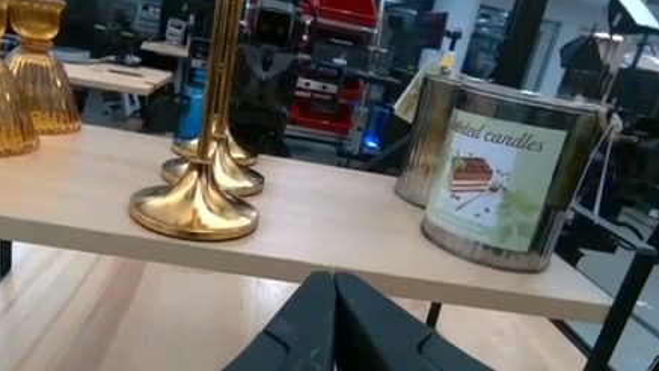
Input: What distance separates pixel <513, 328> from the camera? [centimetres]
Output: 52.6
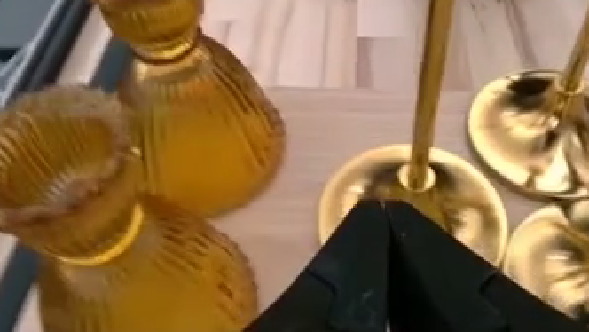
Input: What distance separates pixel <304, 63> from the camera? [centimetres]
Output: 47.7
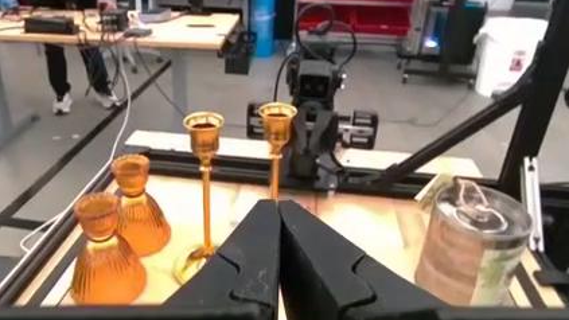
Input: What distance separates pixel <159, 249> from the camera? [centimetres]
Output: 44.2
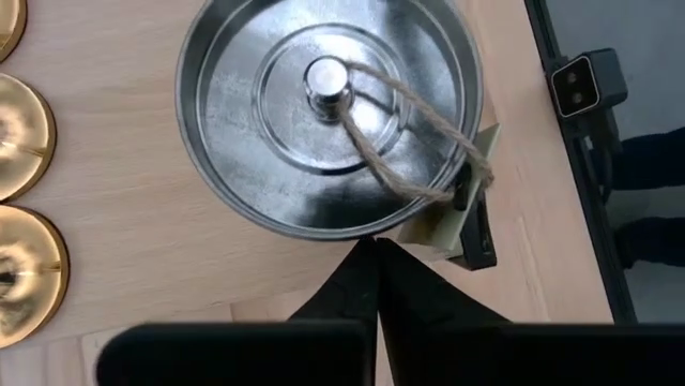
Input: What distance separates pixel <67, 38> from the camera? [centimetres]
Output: 17.9
